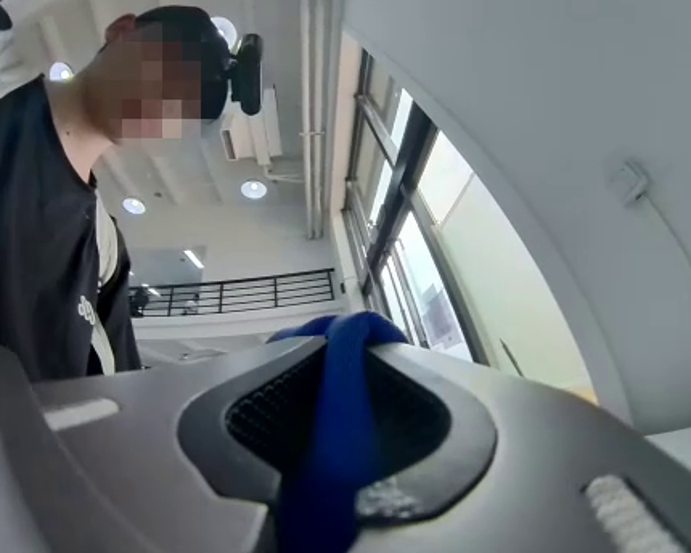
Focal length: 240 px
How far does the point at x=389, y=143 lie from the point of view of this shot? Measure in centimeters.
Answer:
About 219.1 centimeters.
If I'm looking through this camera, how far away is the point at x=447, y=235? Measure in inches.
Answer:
About 64.5 inches.
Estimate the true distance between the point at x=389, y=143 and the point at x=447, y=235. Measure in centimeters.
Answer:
About 121.6 centimeters.
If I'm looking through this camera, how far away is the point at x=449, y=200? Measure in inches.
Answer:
About 59.8 inches.
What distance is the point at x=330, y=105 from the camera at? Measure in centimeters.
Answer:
About 298.0 centimeters.
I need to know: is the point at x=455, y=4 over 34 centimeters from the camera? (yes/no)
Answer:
Yes.
